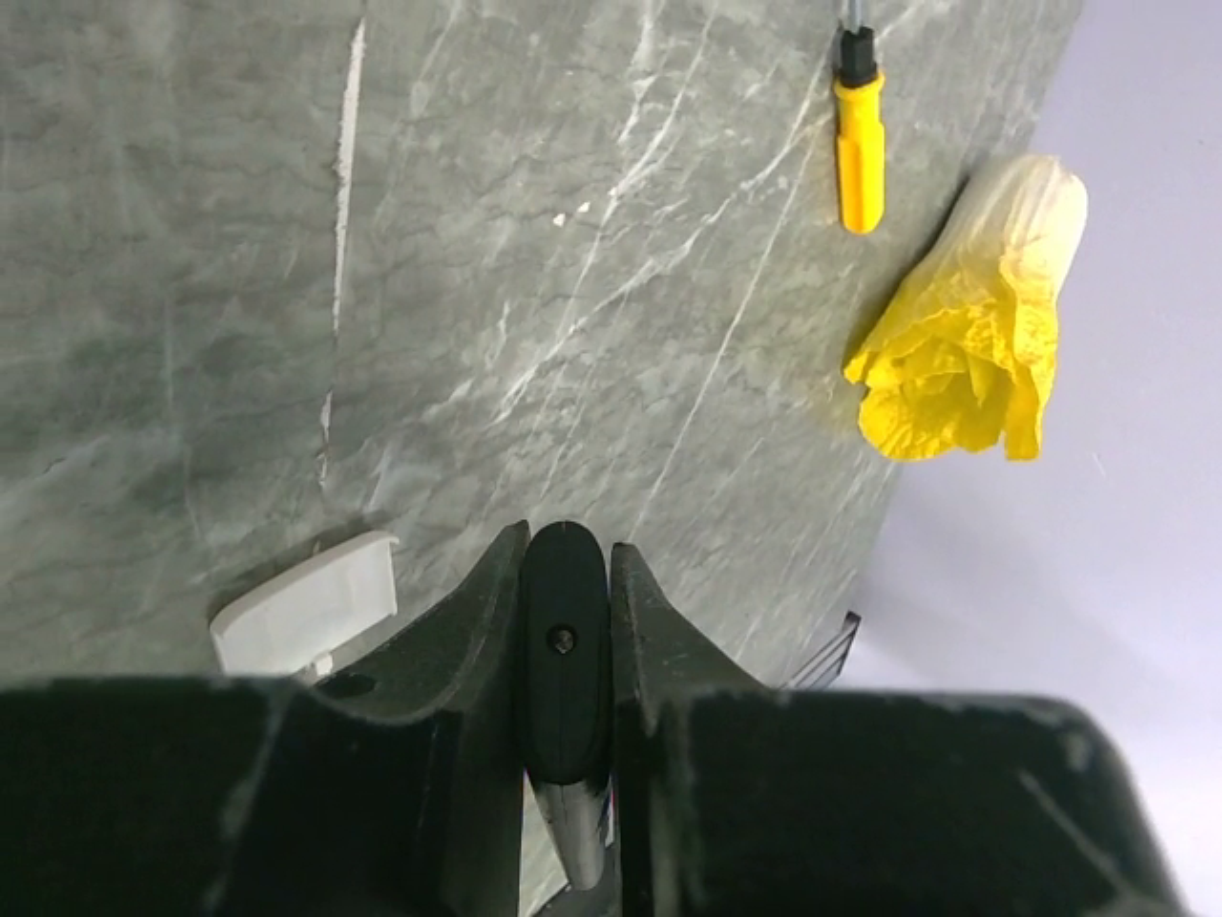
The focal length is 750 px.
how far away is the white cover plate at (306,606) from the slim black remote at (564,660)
Approx. 124 millimeters
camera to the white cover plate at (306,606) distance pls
Approx. 186 millimeters
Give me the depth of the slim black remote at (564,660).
Approx. 86 millimeters
